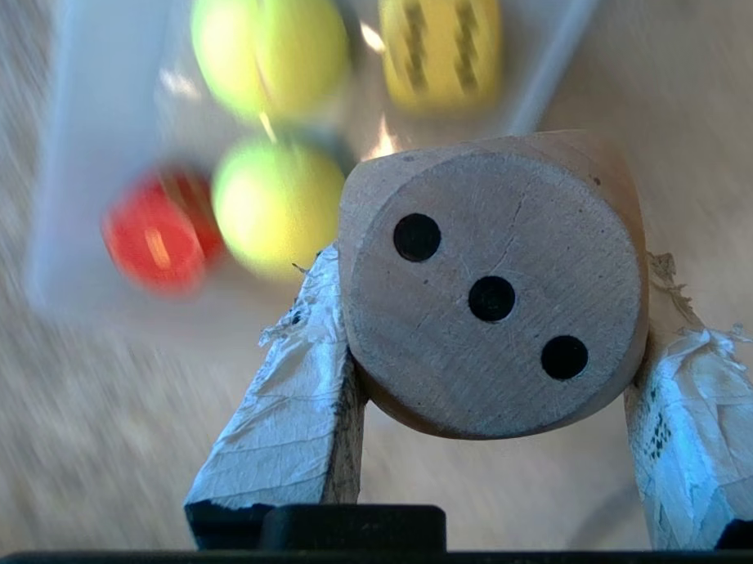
width of the red die seen at (164, 241)? Give it in cm.
5.4 cm
depth of the yellow-green ball seen at (276, 180)
Give it in cm.
25.2 cm
Work out how far the red die seen at (164, 241) is from the camera's viewpoint. Give it in cm.
26.9 cm
